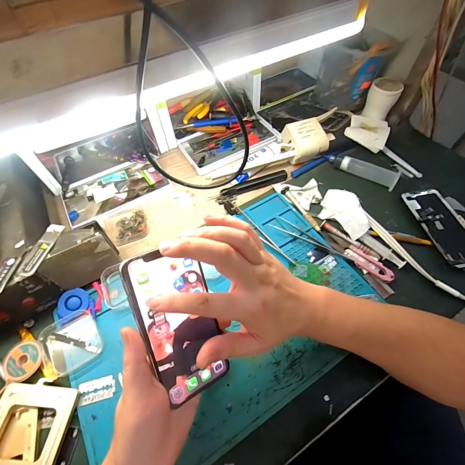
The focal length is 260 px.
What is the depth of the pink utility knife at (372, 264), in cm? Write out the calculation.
Edge pixels: (345, 250), (394, 279)
Actual size parallel to the image plane: about 8.2 cm
Size in the image = sqrt((394 - 345)^2 + (279 - 250)^2) = 57 px
Depth = focal length * actual size / size in the image = 260 * 8.2 / 57 = 37.4 cm
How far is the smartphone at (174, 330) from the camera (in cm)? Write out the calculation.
Edge pixels: (152, 251), (200, 393)
Actual size parallel to the image plane: about 14.0 cm
Size in the image = sqrt((200 - 152)^2 + (393 - 251)^2) = 150 px
Depth = focal length * actual size / size in the image = 260 * 14.0 / 150 = 24.3 cm
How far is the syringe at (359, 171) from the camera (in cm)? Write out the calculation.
Edge pixels: (326, 155), (396, 185)
Actual size parallel to the image plane: about 13.5 cm
Size in the image = sqrt((396 - 326)^2 + (185 - 155)^2) = 76 px
Depth = focal length * actual size / size in the image = 260 * 13.5 / 76 = 46.2 cm
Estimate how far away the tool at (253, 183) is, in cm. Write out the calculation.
Edge pixels: (219, 196), (287, 174)
Actual size parallel to the image plane: about 12.6 cm
Size in the image = sqrt((287 - 219)^2 + (196 - 174)^2) = 71 px
Depth = focal length * actual size / size in the image = 260 * 12.6 / 71 = 46.1 cm
